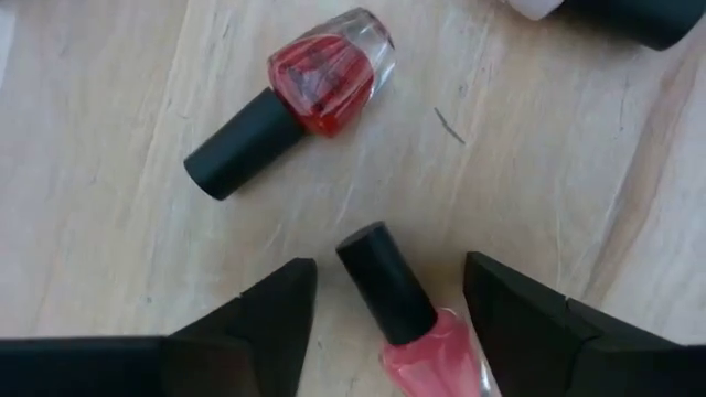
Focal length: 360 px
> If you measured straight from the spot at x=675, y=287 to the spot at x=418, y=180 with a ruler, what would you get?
8.7 centimeters
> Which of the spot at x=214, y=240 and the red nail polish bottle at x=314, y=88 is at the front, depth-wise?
The red nail polish bottle at x=314, y=88
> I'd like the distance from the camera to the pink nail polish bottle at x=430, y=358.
9.8 centimeters
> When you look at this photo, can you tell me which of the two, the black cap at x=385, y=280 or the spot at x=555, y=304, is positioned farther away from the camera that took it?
The black cap at x=385, y=280
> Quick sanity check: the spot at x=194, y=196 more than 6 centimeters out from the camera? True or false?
True
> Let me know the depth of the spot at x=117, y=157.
10.9 centimeters
